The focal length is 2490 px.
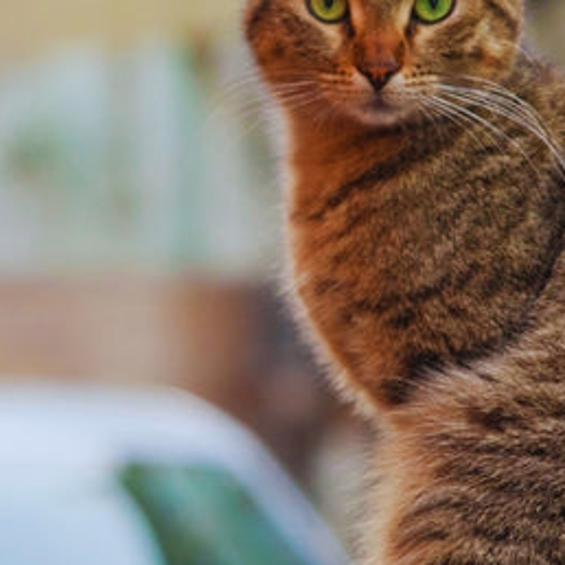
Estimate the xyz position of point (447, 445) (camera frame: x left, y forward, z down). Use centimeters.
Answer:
(-17, 252, 16)

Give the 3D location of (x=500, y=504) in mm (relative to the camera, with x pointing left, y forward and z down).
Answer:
(-210, 2401, 215)

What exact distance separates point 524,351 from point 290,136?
0.96 metres

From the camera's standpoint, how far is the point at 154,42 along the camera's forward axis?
62.3 ft

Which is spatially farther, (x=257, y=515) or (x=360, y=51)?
(x=257, y=515)

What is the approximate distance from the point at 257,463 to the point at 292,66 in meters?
2.94

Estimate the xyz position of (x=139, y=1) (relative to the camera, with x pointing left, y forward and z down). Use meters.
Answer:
(1.09, 19.06, -2.14)

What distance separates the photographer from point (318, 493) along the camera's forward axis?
16.3m

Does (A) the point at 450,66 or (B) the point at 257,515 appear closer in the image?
(A) the point at 450,66

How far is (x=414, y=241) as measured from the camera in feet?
9.95

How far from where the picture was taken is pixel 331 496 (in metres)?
15.9

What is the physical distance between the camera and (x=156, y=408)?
6.13 meters

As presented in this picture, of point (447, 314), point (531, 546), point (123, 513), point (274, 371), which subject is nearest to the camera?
point (531, 546)

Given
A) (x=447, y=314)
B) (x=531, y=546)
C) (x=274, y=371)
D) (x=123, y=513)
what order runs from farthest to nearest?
(x=274, y=371) > (x=123, y=513) > (x=447, y=314) > (x=531, y=546)

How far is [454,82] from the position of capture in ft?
10.4

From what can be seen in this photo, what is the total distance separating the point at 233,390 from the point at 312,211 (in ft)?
49.5

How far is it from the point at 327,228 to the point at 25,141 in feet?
58.4

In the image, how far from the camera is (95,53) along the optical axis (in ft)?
64.3

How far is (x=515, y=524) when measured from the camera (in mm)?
2361

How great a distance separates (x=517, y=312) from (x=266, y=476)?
3.28 meters

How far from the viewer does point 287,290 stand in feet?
11.1

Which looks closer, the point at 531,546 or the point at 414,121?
the point at 531,546

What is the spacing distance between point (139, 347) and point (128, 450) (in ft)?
43.6
